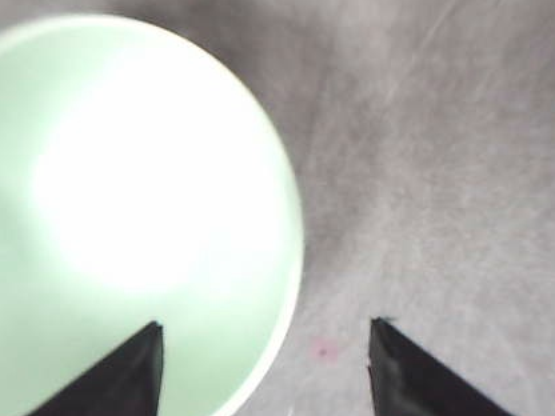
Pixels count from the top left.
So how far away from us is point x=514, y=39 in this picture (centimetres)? 20.0 centimetres
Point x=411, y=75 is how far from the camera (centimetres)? 20.6 centimetres
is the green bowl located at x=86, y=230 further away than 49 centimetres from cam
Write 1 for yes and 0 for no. 0
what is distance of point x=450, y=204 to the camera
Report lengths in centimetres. 20.5 centimetres
